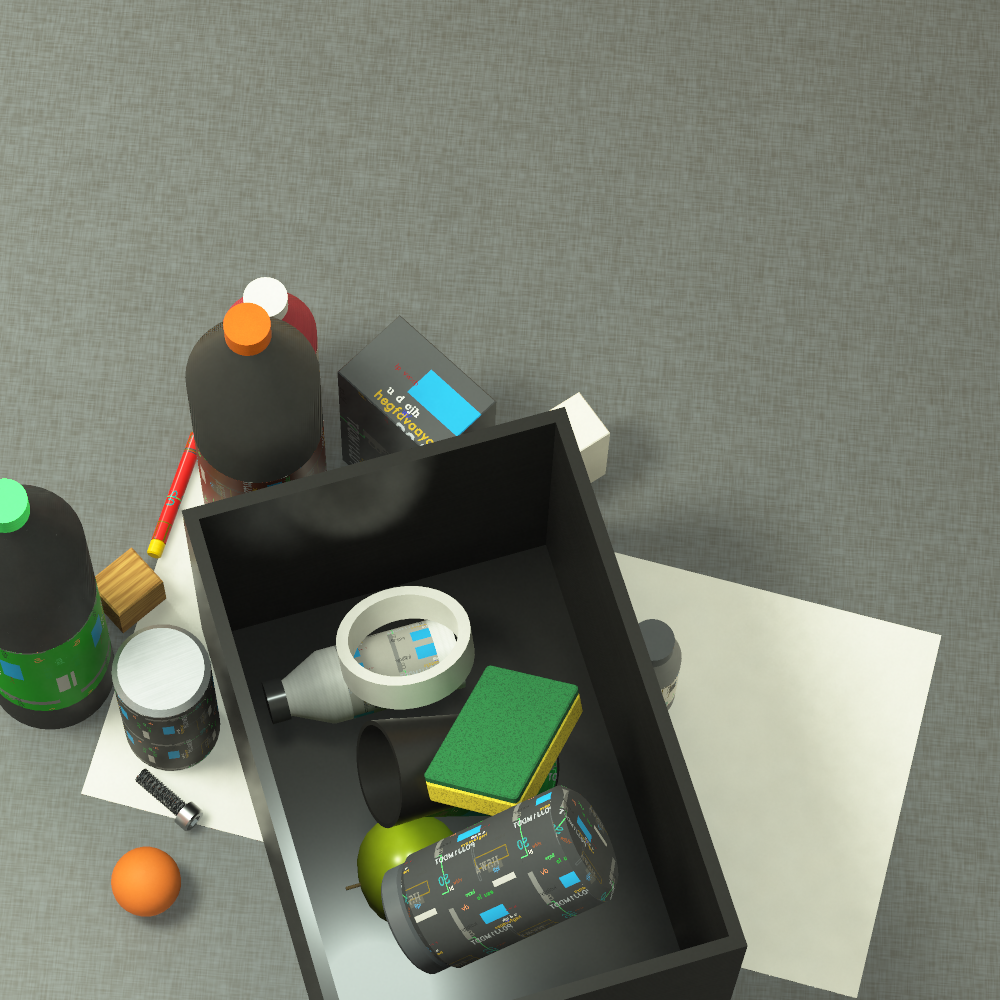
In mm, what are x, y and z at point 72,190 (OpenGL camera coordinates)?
(-317, 230, -2619)

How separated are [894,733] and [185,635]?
0.504 meters

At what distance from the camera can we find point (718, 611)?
2.500 metres

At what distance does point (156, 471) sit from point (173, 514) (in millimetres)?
41

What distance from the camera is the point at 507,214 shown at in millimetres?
2618

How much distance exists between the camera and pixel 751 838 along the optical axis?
2437mm

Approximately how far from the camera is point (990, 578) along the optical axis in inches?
98.99

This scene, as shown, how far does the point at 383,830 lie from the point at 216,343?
13.79 inches

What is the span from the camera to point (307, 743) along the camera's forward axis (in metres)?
2.454

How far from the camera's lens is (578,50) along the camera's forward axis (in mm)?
2672

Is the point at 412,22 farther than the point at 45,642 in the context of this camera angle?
Yes

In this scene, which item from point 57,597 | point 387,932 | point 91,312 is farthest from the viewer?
point 91,312

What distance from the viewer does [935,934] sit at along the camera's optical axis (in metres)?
2.414

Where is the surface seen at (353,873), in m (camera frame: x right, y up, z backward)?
(-0.100, -0.256, -2.419)

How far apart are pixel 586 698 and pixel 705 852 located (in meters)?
0.287

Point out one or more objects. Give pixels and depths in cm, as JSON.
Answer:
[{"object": "sponge", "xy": [503, 741], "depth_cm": 225.5}, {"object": "jar", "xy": [500, 881], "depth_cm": 217.2}]

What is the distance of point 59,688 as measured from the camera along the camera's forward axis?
2.386 m

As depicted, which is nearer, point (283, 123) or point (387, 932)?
point (387, 932)
